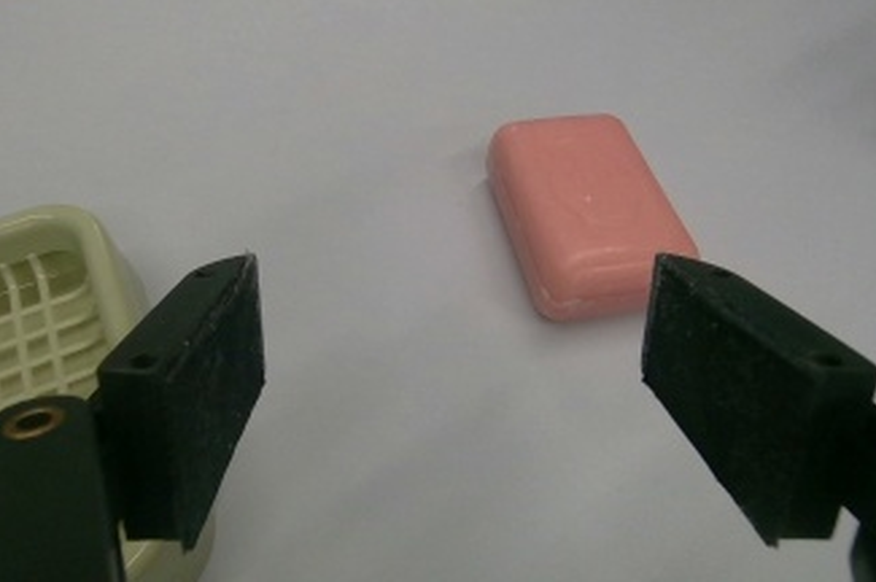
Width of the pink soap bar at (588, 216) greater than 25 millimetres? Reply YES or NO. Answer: YES.
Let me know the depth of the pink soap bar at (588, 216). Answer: Along the camera's viewing axis, the pink soap bar at (588, 216) is 192 millimetres out.
